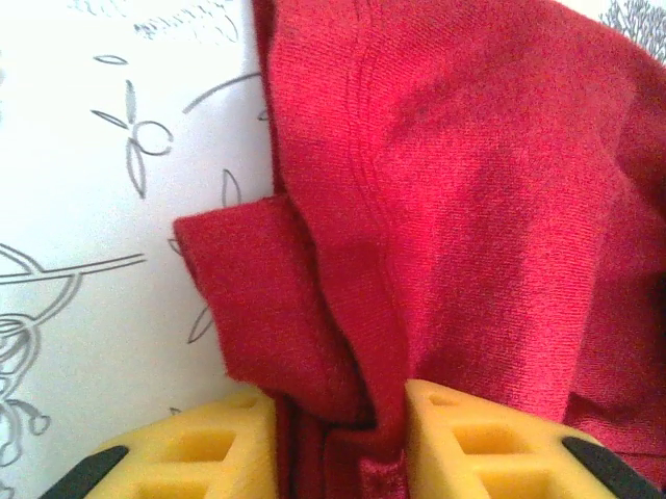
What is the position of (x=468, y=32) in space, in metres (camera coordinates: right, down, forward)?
(0.034, -0.056, 0.103)

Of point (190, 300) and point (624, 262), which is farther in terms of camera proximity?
point (624, 262)

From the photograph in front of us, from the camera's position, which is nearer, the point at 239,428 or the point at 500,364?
the point at 239,428

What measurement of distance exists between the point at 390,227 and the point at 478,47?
0.054 meters

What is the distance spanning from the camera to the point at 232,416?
0.074 m

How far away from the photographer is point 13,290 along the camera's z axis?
0.230 ft

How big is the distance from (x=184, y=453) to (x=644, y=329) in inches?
5.84

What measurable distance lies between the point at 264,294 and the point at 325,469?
0.041m

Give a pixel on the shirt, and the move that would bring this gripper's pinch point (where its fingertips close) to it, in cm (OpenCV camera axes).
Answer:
(468, 207), offset (3.2, -4.5, 1.0)

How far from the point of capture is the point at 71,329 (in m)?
0.075

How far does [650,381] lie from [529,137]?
9.8 cm

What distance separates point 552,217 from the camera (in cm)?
10.6

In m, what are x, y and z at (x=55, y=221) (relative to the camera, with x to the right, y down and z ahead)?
(-0.050, -0.005, 0.072)

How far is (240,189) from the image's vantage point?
8.6 cm

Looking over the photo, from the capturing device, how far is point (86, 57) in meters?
0.071

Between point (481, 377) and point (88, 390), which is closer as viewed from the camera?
point (88, 390)

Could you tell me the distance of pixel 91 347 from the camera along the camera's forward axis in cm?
7.6

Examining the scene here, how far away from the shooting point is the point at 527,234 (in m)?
0.103
